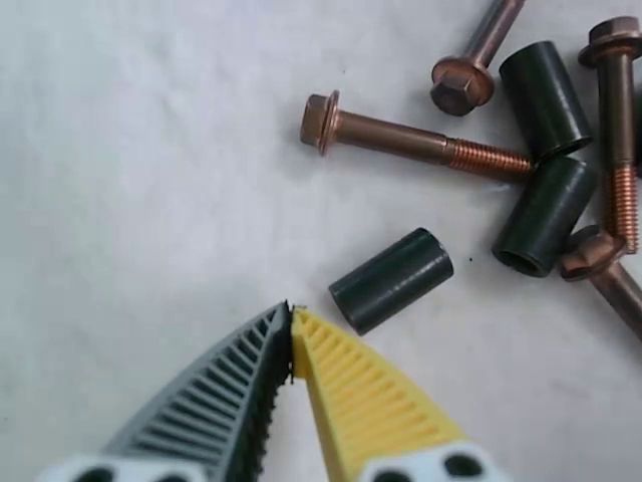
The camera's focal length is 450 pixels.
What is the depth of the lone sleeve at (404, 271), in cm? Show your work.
Real size: about 3.6 cm
Endpoints: (342, 312), (443, 247)
Size in the image = sqrt((443 - 342)^2 + (312 - 247)^2) = 120 px
Depth = focal length * real size / size in the image = 450 * 3.6 / 120 = 13.5 cm
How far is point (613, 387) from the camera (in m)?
0.136
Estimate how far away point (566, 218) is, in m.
0.132
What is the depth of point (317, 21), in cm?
15.8
